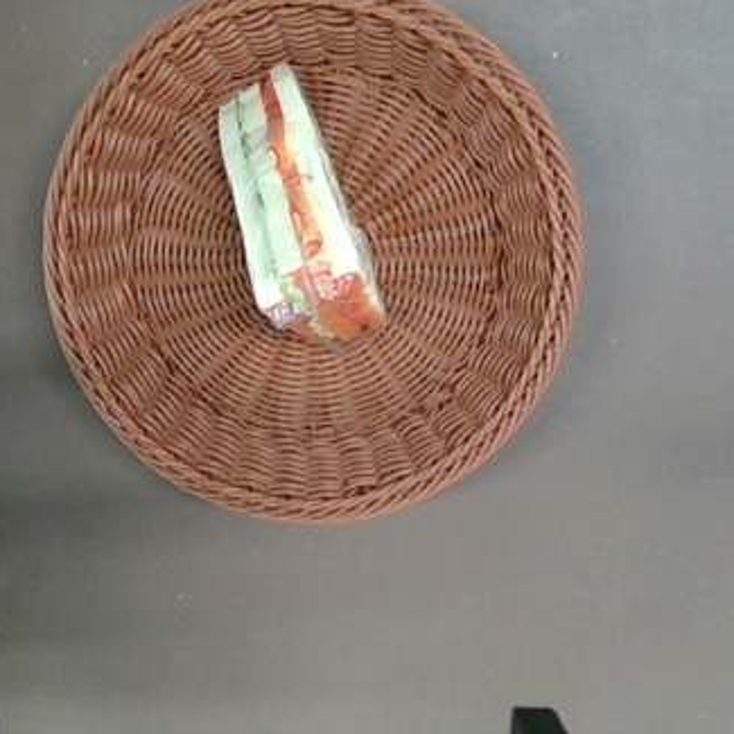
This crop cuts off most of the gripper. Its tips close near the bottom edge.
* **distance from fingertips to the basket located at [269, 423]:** 39.0 cm
